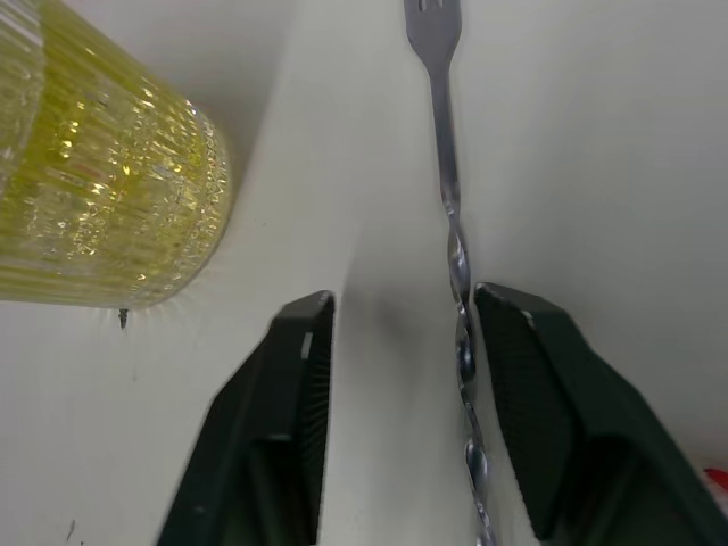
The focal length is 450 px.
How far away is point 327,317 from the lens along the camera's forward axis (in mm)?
90

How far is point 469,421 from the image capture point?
0.099 metres

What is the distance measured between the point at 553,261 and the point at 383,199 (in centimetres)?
4.3

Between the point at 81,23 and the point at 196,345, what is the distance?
0.266 feet

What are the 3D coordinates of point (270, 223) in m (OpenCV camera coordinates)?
(-0.026, -0.013, 0.127)

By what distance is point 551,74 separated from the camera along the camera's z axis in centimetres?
10.9

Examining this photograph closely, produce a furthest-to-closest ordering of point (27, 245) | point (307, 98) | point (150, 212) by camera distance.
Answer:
point (307, 98) > point (150, 212) > point (27, 245)

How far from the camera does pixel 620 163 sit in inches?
3.99

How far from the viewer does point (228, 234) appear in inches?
5.16

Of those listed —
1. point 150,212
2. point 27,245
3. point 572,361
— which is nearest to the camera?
point 572,361

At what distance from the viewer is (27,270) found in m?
0.091

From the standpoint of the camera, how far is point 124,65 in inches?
3.94

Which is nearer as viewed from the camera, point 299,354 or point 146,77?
point 299,354

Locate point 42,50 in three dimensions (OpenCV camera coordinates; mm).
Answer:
(-59, -40, 82)

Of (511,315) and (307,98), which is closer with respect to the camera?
(511,315)

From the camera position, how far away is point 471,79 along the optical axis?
0.115 metres

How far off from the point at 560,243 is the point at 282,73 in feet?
0.304

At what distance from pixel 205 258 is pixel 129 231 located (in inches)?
1.05

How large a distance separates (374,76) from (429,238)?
0.162ft

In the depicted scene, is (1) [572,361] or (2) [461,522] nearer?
(1) [572,361]

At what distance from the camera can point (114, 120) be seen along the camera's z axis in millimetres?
96

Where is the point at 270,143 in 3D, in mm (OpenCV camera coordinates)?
(-27, -37, 132)
